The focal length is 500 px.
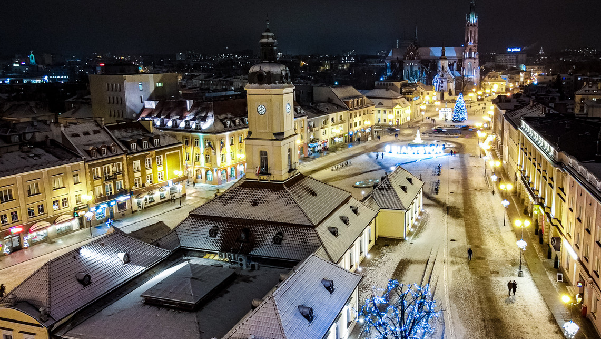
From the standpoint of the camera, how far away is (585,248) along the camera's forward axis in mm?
35358

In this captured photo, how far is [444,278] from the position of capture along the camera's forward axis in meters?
40.8

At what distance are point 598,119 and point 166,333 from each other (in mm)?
59281

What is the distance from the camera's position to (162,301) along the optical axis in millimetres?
27824

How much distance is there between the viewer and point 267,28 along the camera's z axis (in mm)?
42715

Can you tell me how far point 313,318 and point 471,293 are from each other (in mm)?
16846

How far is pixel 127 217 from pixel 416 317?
44.1m

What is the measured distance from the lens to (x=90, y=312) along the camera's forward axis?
28.2 meters

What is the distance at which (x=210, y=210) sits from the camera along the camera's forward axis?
4097cm

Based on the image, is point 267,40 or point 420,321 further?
point 267,40

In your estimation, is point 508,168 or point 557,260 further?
point 508,168

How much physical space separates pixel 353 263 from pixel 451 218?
64.8 feet

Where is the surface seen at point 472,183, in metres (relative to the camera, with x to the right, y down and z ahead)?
(25.63, 2.04, 74.19)

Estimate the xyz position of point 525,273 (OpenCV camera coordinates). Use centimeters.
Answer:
(1865, 865, 4132)

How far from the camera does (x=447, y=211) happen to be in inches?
2355

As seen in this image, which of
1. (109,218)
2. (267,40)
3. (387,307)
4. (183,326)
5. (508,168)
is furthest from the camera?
(508,168)

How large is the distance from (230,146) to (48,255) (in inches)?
1351

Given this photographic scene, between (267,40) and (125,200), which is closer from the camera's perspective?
(267,40)

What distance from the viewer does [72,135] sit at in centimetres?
5913

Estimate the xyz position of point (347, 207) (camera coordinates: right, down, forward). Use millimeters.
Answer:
(4218, 3381, 44273)

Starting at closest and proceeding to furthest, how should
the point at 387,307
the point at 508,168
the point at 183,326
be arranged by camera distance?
the point at 183,326
the point at 387,307
the point at 508,168

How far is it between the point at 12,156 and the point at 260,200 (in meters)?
29.5

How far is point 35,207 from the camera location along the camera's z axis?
52.0 meters
